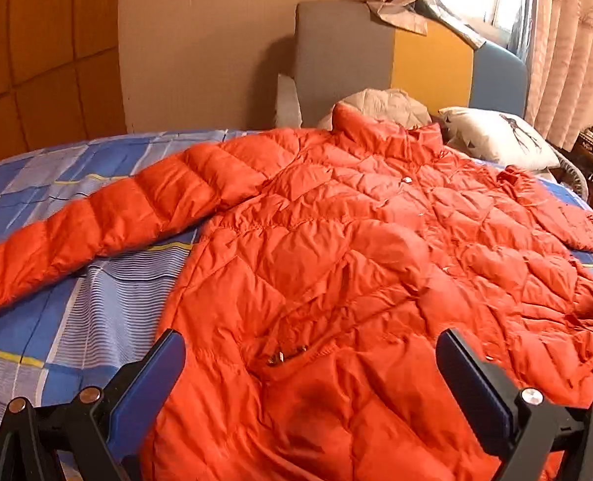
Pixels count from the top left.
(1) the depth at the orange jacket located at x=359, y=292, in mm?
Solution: Looks like 230 mm.
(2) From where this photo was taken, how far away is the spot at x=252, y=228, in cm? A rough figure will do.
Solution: About 29 cm.
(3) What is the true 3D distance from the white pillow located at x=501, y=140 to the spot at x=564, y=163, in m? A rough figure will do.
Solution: Around 0.47 m, point to point.
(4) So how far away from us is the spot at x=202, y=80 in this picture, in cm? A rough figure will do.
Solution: Maybe 131 cm.
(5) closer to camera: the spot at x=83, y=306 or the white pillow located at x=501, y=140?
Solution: It looks like the spot at x=83, y=306 is nearer.
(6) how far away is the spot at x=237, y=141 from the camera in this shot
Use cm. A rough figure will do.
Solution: It's roughly 43 cm from the lens.
